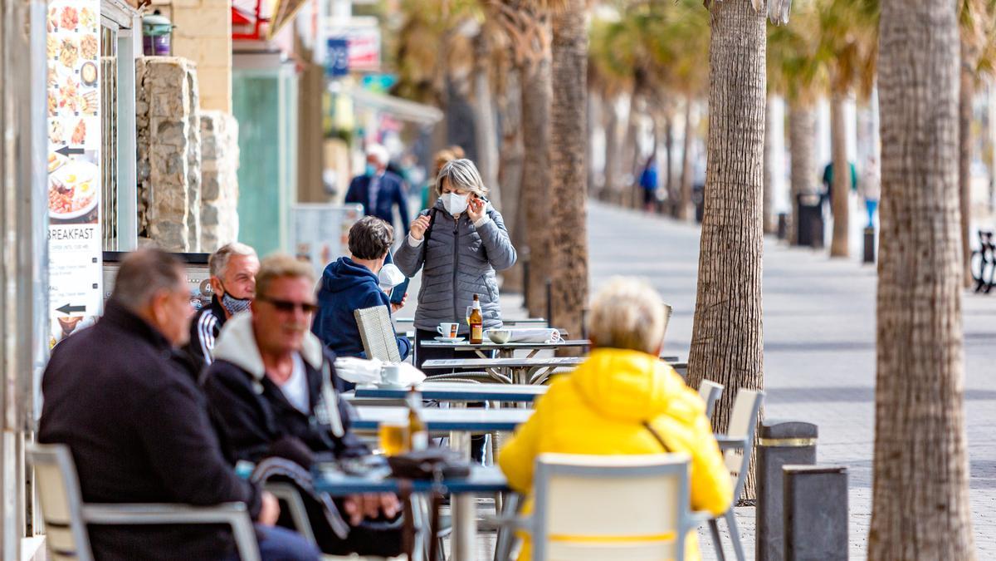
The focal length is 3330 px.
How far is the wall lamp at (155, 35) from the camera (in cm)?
2551.6
